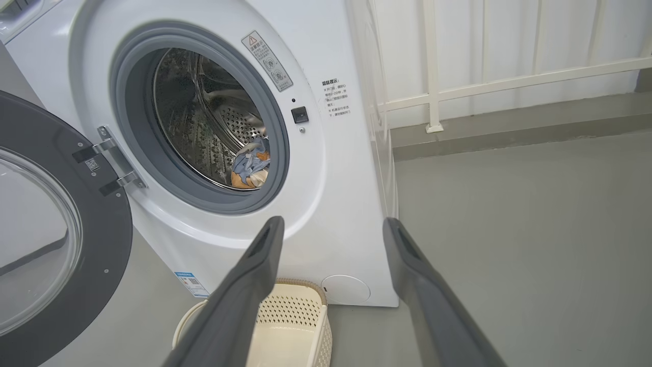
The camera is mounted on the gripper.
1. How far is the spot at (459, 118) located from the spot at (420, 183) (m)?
0.443
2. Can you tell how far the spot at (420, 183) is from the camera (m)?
0.903
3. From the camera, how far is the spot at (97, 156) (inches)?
16.9
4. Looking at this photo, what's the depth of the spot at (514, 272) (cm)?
51.1
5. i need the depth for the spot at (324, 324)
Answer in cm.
40.4
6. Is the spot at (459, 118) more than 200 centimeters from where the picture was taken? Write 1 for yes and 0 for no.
0
